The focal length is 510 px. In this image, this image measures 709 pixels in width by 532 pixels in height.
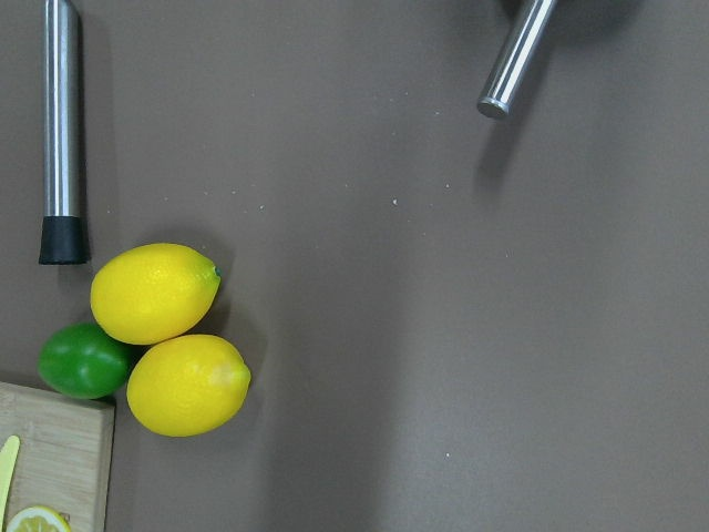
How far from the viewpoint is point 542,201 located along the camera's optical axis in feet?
1.101

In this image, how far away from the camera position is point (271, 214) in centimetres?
37.3

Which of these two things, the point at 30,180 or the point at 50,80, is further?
the point at 30,180

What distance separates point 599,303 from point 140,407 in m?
0.303

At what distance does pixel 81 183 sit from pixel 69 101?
0.062 meters

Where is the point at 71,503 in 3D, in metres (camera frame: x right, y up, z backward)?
(-0.215, -0.181, -0.386)

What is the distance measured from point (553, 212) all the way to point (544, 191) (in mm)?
15

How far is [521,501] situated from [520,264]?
156 mm

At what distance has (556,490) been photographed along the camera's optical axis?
33.3 cm

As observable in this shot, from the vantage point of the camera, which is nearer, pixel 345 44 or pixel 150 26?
pixel 345 44

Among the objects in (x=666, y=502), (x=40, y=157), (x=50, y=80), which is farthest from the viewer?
(x=40, y=157)

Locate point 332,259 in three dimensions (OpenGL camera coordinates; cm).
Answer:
(-1.6, 0.3, -36.3)

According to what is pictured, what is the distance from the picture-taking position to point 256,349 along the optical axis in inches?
14.74

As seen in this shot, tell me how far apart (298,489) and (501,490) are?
141 millimetres

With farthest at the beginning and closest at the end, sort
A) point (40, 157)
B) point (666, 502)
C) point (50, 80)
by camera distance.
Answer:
point (40, 157) → point (50, 80) → point (666, 502)

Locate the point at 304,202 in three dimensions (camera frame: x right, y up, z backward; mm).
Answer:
(-37, 45, -368)

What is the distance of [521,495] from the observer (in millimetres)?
337

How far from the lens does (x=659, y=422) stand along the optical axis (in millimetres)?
321

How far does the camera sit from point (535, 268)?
0.336m

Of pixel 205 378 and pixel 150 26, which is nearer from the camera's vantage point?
pixel 205 378

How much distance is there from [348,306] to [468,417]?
11.0cm

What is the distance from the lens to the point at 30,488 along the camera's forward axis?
39.3 centimetres

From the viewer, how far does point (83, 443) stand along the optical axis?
0.384 meters
